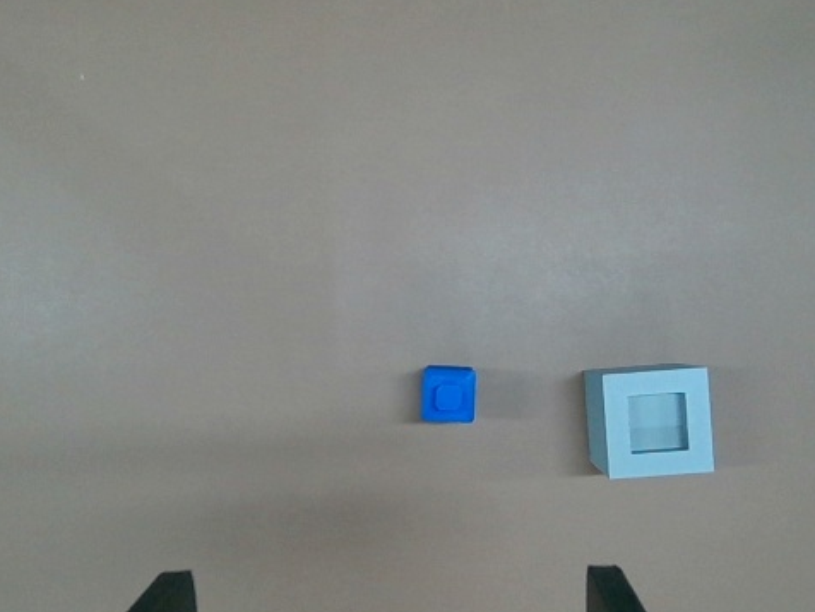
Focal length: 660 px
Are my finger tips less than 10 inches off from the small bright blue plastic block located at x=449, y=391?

No

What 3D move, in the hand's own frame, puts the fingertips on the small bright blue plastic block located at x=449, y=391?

Right: 0.6 inches, then down: 1.9 inches, then forward: 16.5 inches

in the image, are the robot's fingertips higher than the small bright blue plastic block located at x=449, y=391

No

